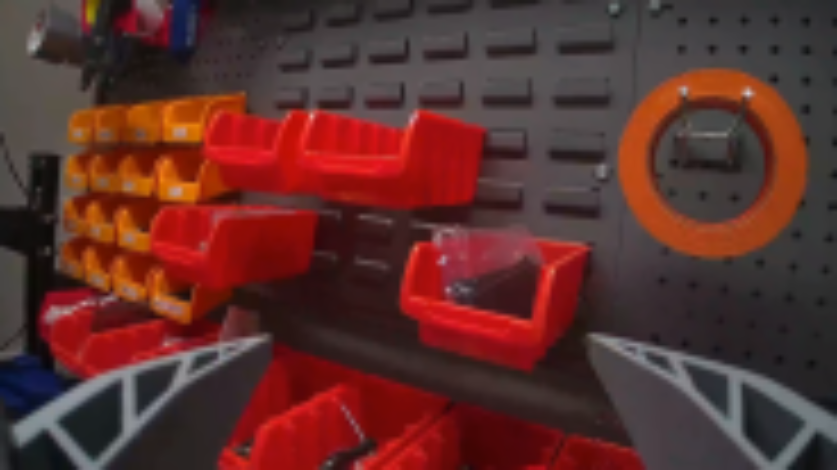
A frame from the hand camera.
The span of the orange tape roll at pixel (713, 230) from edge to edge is 4.4 inches.
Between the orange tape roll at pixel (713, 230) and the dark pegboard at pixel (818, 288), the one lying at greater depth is the dark pegboard.
